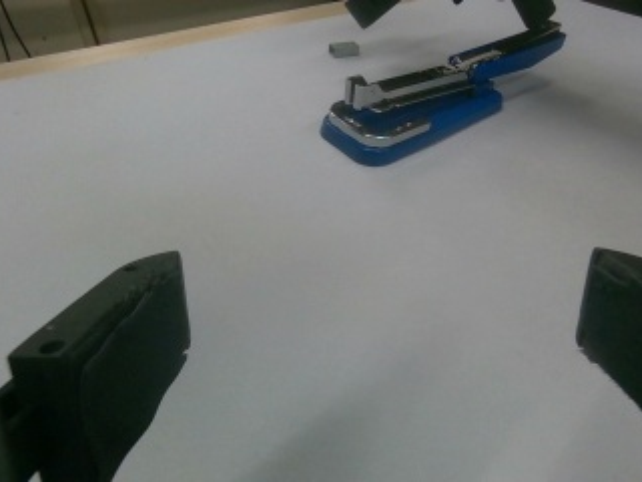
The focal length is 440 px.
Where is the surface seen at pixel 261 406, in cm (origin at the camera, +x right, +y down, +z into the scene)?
(-2.0, 5.8, 15.2)

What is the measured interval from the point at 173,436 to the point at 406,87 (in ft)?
0.728

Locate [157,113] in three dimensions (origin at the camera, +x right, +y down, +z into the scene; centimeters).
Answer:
(-11.0, -8.6, 29.8)

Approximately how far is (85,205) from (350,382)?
16.4cm

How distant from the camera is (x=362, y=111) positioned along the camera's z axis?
0.849ft

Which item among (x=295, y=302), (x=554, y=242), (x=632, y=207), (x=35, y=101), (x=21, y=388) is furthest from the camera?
(x=35, y=101)

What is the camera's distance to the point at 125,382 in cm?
7.0

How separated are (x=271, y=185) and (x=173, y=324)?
16.4 cm

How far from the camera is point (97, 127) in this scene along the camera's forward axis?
0.929 ft

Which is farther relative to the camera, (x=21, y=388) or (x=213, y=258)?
(x=213, y=258)

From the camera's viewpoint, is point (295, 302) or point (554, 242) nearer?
point (295, 302)

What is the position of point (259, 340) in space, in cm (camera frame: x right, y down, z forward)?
(-2.4, 3.9, 17.1)

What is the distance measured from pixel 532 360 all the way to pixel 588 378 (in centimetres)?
2.1

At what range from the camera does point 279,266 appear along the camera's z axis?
19.9cm

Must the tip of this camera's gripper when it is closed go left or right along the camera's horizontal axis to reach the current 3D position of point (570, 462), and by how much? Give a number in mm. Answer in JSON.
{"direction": "right", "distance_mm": 68}

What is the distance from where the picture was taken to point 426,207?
0.231 m

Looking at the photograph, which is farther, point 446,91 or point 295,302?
point 446,91

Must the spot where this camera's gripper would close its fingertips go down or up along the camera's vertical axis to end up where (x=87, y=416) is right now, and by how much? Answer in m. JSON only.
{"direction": "down", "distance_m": 0.017}

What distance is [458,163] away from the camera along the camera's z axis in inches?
10.26

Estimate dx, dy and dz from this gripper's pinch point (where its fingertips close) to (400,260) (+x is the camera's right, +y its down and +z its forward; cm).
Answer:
(2.3, 0.1, 9.0)

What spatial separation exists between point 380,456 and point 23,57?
1.461m

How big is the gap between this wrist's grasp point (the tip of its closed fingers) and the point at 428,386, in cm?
6.9

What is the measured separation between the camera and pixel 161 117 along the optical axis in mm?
294

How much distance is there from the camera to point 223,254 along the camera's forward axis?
8.04 inches

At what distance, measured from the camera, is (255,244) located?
0.687 ft

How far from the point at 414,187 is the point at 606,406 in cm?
13.8

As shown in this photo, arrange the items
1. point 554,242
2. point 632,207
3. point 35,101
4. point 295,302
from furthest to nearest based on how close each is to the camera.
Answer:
point 35,101 → point 632,207 → point 554,242 → point 295,302
